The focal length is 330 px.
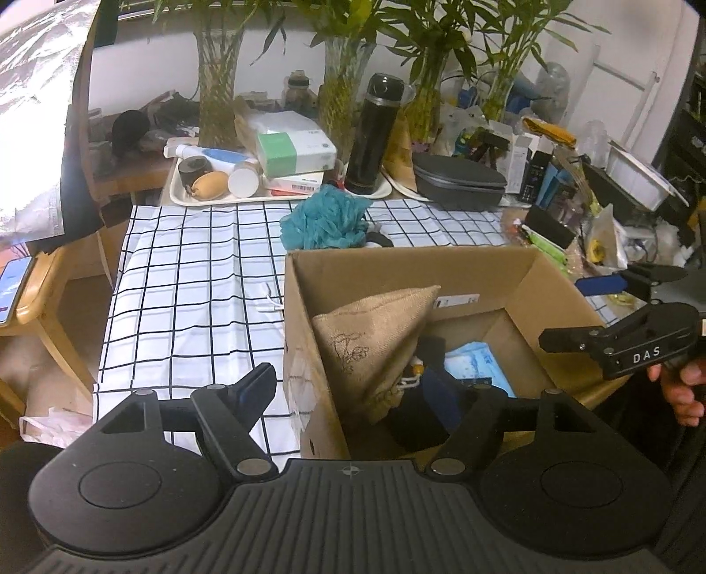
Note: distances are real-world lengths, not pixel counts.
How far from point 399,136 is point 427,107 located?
7.66 inches

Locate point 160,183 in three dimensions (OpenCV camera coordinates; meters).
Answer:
(-0.519, -0.302, 0.753)

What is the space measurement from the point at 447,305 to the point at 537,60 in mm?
937

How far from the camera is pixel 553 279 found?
28.7cm

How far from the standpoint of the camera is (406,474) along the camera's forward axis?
5.8 centimetres

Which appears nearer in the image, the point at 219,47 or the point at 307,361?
the point at 307,361

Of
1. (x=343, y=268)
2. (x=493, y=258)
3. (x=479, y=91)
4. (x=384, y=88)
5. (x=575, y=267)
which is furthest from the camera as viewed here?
(x=479, y=91)

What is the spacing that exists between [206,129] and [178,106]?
0.970 ft

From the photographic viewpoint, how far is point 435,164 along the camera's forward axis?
2.074 ft

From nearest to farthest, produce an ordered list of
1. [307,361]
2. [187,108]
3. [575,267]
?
[307,361]
[575,267]
[187,108]

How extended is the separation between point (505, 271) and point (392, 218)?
322 mm

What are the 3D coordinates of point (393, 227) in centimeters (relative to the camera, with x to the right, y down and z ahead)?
(7.7, -11.9, 57.2)

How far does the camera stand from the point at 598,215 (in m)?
0.573

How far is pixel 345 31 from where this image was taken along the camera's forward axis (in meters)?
0.483

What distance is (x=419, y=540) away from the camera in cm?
4.1

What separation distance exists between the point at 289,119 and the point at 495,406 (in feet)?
2.325

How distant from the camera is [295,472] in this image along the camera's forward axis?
0.058 meters

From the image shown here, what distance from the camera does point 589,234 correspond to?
63.4 centimetres

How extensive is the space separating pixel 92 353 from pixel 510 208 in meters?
1.233

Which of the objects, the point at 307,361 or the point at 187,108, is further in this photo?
the point at 187,108

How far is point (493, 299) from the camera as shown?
32.8 centimetres

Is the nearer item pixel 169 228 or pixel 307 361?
pixel 307 361

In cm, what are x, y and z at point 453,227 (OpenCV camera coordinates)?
(20.3, -13.0, 61.0)
